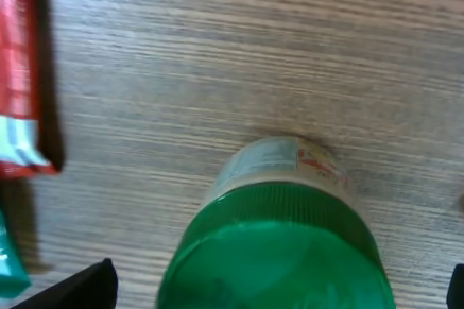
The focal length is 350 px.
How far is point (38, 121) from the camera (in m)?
0.16
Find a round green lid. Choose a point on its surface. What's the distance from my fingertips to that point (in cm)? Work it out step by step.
Where the fingertips would meet: at (281, 280), depth ≈ 9.5 cm
Round green lid: at (275, 280), depth ≈ 8.3 cm
Ahead = object depth - fingertip depth = 8.3 - 9.5 = -1.2 cm
Right of the fingertips ≈ -0.1 cm
Down from the fingertips ≈ -0.4 cm
Distance = √(ahead² + right² + down²) = √((-1.2)² + (-0.1)² + (-0.4)²) = 1.3 cm
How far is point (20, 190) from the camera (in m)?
0.18
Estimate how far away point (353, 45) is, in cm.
14.9
